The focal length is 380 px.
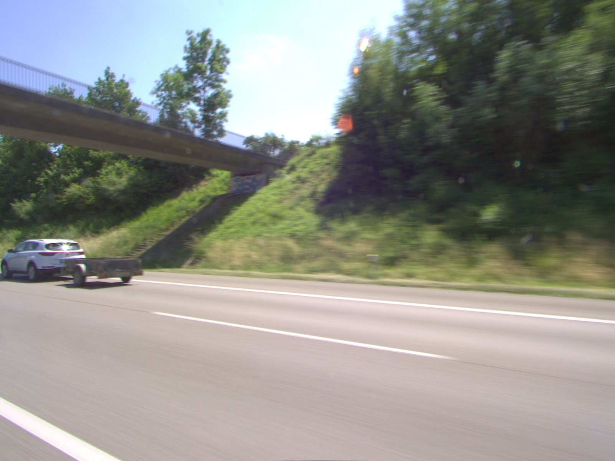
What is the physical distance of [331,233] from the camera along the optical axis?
20161 millimetres

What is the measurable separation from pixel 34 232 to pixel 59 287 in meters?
34.3

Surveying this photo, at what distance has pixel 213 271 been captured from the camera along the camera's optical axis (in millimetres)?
18326

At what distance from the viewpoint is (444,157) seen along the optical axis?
21151 millimetres

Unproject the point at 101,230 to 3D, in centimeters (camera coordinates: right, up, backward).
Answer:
(-1824, 0, -3410)

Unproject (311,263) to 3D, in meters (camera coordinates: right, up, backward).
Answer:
(0.21, -1.54, -18.28)

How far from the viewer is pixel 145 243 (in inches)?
1131

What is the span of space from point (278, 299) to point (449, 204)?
40.1 feet

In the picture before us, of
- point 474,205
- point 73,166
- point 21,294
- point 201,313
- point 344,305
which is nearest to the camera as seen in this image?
point 201,313

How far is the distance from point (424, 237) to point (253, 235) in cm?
1082

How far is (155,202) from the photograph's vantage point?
1439 inches

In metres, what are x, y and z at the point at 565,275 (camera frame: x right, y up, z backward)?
(8.90, -1.48, -12.72)

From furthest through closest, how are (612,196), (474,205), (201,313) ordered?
(474,205) → (612,196) → (201,313)

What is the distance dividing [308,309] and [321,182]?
20515mm

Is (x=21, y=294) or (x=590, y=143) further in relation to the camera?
(x=590, y=143)

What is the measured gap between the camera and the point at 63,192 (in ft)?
142

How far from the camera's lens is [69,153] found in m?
51.5

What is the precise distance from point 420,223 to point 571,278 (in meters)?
6.54

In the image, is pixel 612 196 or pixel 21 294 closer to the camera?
pixel 21 294

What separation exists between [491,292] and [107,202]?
122 ft

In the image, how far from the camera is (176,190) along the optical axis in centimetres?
3913

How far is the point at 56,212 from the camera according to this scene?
44683 mm

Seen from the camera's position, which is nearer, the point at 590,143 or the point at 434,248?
the point at 434,248
